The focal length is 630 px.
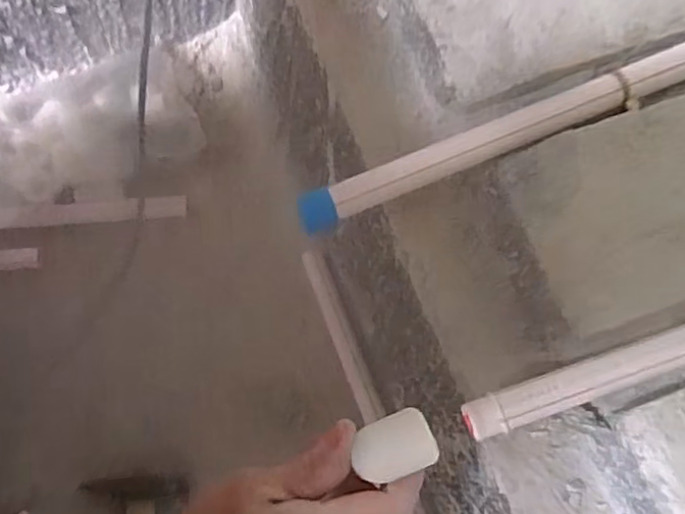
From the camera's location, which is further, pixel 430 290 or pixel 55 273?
pixel 55 273

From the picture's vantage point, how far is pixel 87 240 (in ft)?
1.975

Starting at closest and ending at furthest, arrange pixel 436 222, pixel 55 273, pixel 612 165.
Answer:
1. pixel 612 165
2. pixel 436 222
3. pixel 55 273

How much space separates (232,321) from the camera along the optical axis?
0.587 metres

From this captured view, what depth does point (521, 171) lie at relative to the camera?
364mm

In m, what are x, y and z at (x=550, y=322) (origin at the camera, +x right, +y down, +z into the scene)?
(0.117, 0.039, 0.372)

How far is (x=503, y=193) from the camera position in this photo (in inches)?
14.68

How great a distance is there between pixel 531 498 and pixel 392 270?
16.4cm

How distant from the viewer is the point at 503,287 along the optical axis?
39.7 centimetres

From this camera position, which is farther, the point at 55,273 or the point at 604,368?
the point at 55,273

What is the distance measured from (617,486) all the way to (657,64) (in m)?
0.241

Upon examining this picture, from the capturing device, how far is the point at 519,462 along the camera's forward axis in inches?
14.45

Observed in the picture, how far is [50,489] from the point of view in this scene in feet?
1.797

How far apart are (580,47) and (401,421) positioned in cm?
24.2

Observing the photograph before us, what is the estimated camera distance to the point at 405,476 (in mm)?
320

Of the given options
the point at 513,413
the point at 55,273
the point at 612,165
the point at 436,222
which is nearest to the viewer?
the point at 513,413

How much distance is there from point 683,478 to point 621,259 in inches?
4.51

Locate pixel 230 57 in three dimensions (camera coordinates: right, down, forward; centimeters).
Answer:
(-11.6, -20.0, 65.0)

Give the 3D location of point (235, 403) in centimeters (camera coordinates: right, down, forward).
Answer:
(-9.9, 13.5, 56.4)

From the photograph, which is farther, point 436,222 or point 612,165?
point 436,222

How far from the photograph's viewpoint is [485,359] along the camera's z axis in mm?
387

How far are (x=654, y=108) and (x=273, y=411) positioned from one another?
370mm

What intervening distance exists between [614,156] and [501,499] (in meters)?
0.207
